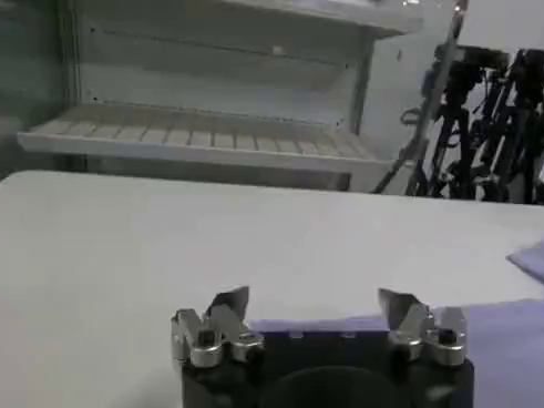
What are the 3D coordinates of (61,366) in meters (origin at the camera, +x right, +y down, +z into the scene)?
(-0.136, 0.106, 0.243)

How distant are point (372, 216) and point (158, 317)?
326 millimetres

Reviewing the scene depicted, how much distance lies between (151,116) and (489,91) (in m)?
0.989

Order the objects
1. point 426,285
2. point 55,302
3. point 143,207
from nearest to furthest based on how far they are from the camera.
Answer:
point 55,302 → point 426,285 → point 143,207

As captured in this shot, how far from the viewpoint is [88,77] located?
1.145 meters

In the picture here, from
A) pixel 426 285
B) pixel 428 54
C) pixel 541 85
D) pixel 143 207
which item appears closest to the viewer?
pixel 426 285

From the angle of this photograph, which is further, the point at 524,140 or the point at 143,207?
the point at 524,140

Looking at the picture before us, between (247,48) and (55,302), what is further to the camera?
(247,48)

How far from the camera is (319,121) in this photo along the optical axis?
1286 mm

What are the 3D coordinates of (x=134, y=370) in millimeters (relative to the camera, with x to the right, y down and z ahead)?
(-91, 111, 245)

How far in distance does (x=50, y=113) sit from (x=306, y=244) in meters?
0.925

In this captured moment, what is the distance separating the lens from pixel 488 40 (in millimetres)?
1486

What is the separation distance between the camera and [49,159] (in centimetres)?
102.7

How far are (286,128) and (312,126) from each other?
0.118 m

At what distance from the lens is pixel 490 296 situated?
36.2cm

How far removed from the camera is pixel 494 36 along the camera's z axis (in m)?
1.485

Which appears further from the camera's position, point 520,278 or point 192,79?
point 192,79

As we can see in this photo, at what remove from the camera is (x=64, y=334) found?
0.874ft

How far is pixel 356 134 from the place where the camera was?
131.0 cm

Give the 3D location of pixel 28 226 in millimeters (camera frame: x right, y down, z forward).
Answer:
(-250, 24, 389)

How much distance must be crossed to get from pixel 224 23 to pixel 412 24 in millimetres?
567

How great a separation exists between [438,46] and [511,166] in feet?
2.005

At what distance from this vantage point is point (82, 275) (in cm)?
32.9
